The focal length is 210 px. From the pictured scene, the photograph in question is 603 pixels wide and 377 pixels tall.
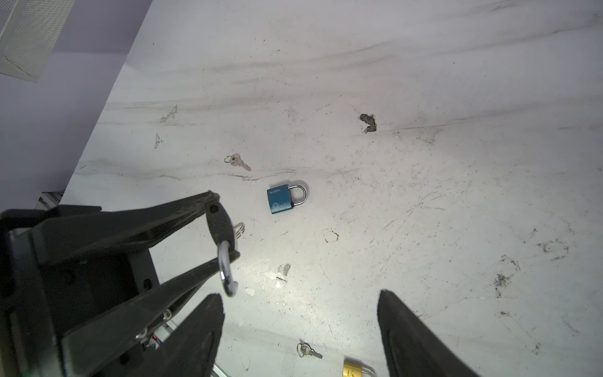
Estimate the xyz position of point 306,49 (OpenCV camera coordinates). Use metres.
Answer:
(0.014, -0.209, 0.356)

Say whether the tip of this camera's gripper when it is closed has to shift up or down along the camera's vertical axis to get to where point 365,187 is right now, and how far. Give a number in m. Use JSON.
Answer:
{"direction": "up", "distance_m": 0.044}

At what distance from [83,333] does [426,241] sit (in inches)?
13.02

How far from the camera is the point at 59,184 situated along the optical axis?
49.9 centimetres

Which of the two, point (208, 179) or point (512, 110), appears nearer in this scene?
point (512, 110)

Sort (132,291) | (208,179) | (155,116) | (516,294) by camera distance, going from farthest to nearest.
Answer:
(155,116), (208,179), (516,294), (132,291)

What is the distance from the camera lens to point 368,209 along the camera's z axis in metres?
0.308

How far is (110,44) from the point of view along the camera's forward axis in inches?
18.17

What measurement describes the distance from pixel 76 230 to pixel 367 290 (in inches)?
12.14

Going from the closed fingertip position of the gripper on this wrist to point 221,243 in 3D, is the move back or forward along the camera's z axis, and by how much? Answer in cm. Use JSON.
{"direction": "forward", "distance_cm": 3.2}

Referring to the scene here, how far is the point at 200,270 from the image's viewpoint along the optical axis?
0.373 feet

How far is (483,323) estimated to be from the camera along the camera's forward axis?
26.2 cm

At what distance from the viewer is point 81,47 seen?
16.92 inches

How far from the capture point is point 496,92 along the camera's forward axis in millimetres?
281

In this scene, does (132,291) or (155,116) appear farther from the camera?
(155,116)

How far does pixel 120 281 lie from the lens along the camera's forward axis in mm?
136

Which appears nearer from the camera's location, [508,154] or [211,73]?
[508,154]

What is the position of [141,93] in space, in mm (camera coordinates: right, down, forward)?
(-327, -173, 440)

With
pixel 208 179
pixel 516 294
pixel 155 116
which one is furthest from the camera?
pixel 155 116

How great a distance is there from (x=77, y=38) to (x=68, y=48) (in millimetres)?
25

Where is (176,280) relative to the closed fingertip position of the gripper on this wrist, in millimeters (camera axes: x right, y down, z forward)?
(-62, -3, 15)

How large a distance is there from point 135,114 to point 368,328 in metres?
0.561

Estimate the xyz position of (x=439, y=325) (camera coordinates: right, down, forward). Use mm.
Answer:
(183, 173, 273)

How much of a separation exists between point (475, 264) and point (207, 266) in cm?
32.1

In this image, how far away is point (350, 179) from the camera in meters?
0.318

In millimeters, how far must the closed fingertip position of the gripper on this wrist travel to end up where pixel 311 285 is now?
244

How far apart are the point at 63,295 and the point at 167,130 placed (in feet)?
1.215
